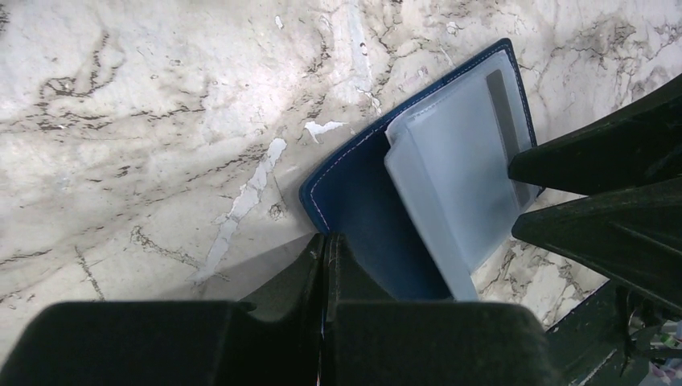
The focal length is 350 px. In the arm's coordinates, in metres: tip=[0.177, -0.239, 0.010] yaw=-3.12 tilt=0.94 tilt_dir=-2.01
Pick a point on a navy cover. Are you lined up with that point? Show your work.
Navy cover: pixel (362, 217)
Spot straight below the gripper: (321, 238)
Gap right in the image ≈ 0.016 m
Gap up in the image ≈ 0.010 m
Image right, in the arm's axes = (cos(yaw), sin(yaw)) = (cos(-3.12), sin(-3.12)) = (-1.000, -0.022)
Image up, in the arm's axes = (-sin(yaw), cos(yaw)) = (0.022, -1.000)
Move = gap right × image right + gap up × image up = 0.016 × (-1.000, -0.022) + 0.010 × (0.022, -1.000) = (-0.016, -0.010) m
New position = tip + move = (0.177, -0.239) + (-0.016, -0.010) = (0.161, -0.249) m
Distance to move = √((-0.016)² + (-0.010)²) = 0.019 m
Lined up (within 0.02 m)? 0.019 < 0.02, so yes
